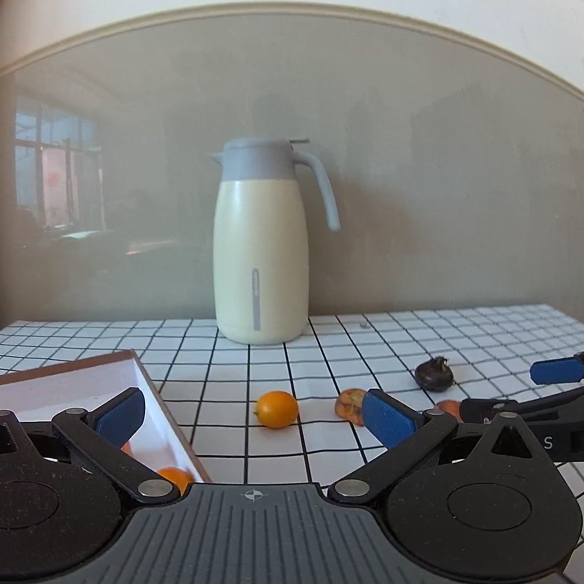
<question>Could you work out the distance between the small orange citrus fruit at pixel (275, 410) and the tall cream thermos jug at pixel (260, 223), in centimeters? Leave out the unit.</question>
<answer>23.0</answer>
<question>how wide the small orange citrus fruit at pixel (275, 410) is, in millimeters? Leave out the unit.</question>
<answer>37</answer>
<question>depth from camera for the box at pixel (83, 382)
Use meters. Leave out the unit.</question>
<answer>0.316</answer>
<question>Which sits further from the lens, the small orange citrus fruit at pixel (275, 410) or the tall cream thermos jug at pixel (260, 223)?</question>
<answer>tall cream thermos jug</answer>
